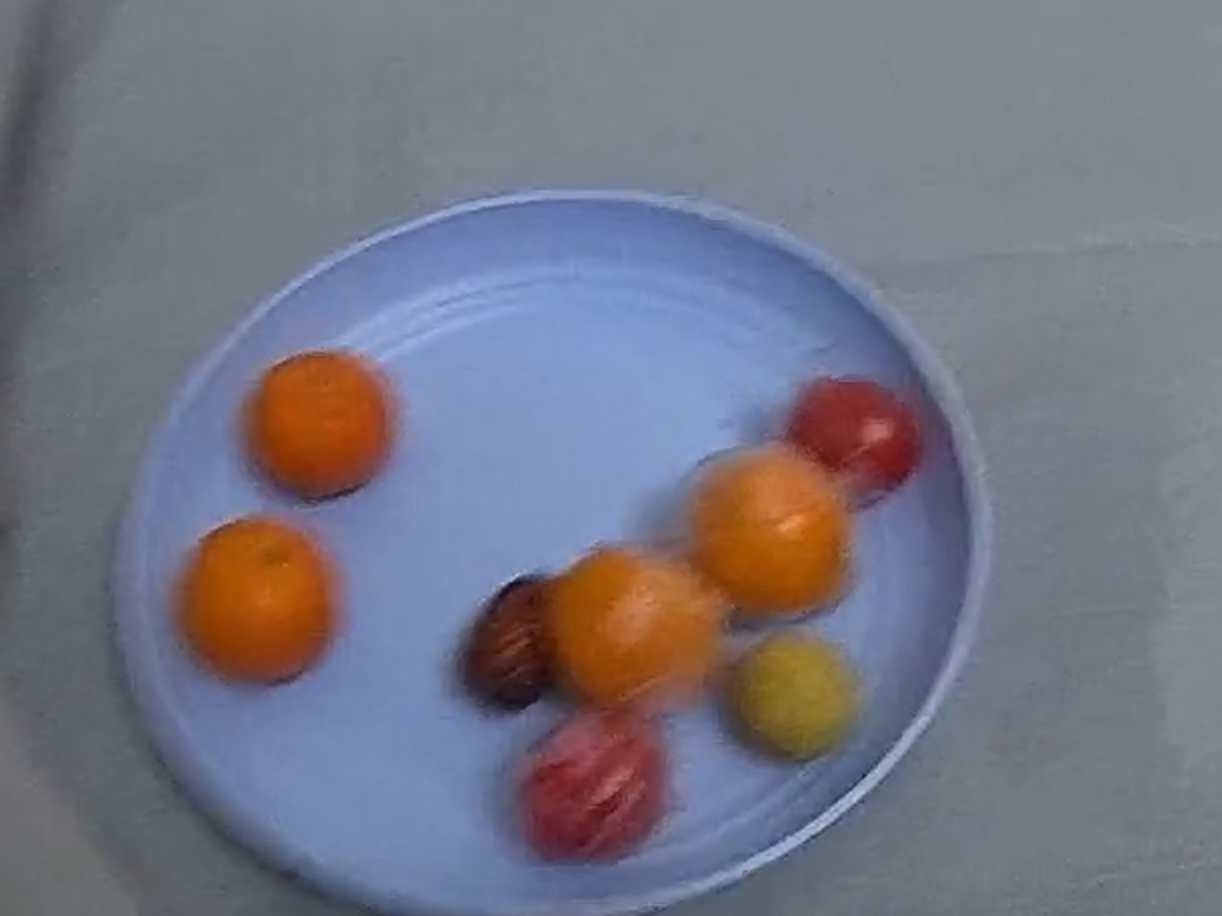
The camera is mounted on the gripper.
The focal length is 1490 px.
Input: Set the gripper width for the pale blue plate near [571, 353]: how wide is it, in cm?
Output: Just about 19.7 cm.
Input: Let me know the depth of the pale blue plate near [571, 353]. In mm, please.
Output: Approximately 372 mm.
